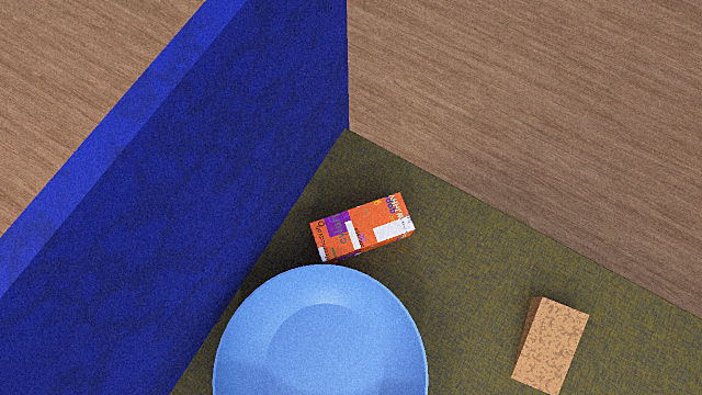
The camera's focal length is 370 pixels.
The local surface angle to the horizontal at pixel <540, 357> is 16 deg.
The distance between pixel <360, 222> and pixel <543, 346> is 260 mm.
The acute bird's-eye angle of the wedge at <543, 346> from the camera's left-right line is 68 deg.
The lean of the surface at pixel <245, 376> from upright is 50 deg.
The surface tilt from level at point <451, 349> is 0 deg.
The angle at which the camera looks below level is 74 deg.
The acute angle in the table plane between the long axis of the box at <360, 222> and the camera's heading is 71 deg.
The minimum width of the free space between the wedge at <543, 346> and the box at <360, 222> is 169 mm.
